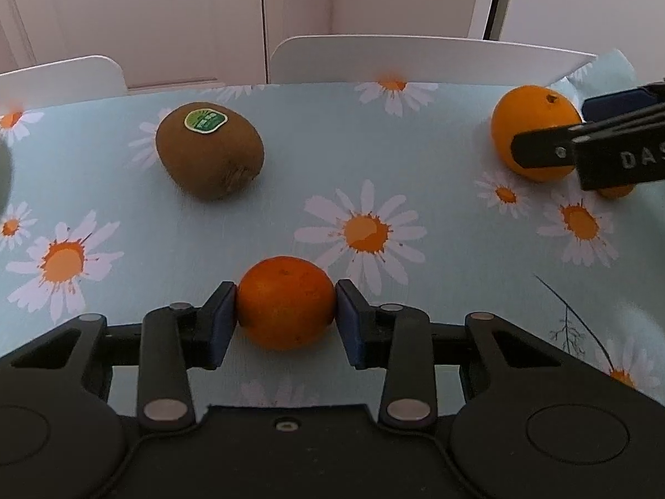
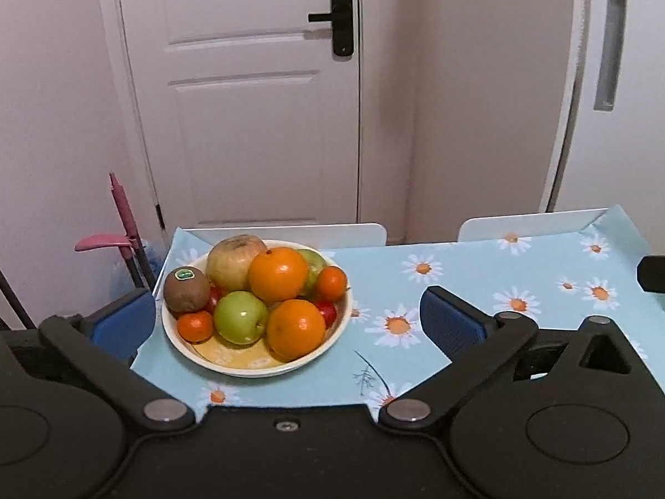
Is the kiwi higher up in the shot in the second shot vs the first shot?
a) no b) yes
a
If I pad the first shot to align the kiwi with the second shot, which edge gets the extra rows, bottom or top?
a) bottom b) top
b
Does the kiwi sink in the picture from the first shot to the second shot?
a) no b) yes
b
